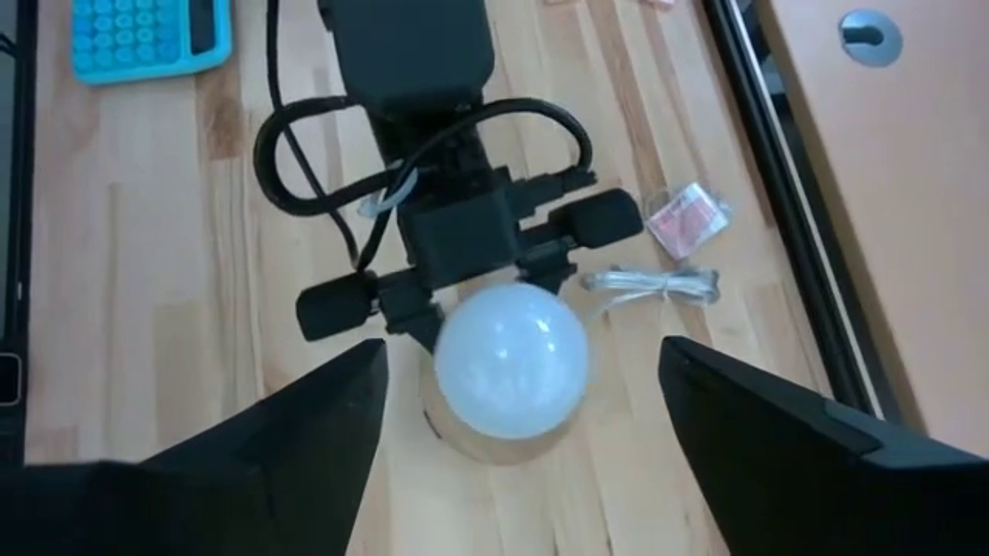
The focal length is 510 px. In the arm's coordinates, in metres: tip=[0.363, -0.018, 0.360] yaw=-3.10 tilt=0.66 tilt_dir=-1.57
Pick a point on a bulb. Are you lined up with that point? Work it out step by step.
Bulb: at (510, 363)
Spot straight below the gripper: (490, 417)
Error right in the image ≈ -0.001 m
Error up in the image ≈ 0.011 m
Image right, in the arm's axes = (cos(yaw), sin(yaw)) = (cos(-3.10), sin(-3.10)) = (-0.999, -0.042)
Image up, in the arm's axes = (-sin(yaw), cos(yaw)) = (0.042, -0.999)
Move = error right * image right + error up * image up = -0.001 * (-0.999, -0.042) + 0.011 * (0.042, -0.999) = (0.001, -0.011) m
New position = tip + move = (0.363, -0.018) + (0.001, -0.011) = (0.364, -0.029) m
Distance to move = sqrt(0.001^2 + (-0.011)^2) = 0.011 m
Lined up (within 0.02 m)? 0.011 < 0.02, so yes
